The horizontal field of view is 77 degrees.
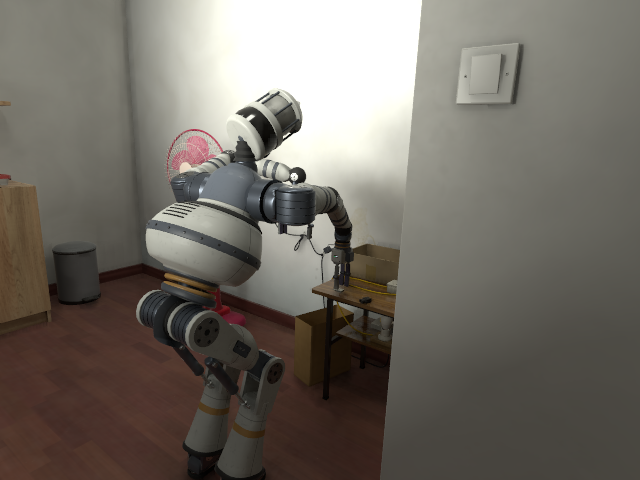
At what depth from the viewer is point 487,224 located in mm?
673

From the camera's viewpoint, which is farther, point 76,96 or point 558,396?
point 76,96

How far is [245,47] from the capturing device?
2.255m

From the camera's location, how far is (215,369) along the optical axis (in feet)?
3.602

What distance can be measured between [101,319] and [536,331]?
2.453 metres

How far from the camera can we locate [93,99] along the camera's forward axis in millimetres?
2769

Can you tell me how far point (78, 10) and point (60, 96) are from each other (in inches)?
22.38

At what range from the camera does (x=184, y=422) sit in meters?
1.575

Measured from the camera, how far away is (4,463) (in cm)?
134.7

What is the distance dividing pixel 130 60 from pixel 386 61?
6.776ft

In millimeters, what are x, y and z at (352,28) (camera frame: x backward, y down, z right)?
(-1860, -976, 150)

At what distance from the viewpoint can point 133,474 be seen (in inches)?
52.10

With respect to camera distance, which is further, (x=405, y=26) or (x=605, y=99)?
(x=405, y=26)

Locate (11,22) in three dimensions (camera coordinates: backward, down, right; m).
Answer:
(-2.340, -1.263, -1.791)

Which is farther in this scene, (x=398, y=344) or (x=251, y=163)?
(x=251, y=163)

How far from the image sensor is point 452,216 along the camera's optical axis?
0.705 m

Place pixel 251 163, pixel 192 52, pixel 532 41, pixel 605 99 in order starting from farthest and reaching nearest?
1. pixel 192 52
2. pixel 251 163
3. pixel 532 41
4. pixel 605 99

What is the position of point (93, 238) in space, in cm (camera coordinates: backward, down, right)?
(-292.5, -1.1, -164.4)

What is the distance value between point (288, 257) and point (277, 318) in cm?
40.2

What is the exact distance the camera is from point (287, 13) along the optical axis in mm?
2054

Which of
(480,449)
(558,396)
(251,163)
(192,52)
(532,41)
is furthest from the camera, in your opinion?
(192,52)

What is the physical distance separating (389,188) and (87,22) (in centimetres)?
234.2

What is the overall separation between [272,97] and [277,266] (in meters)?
1.362
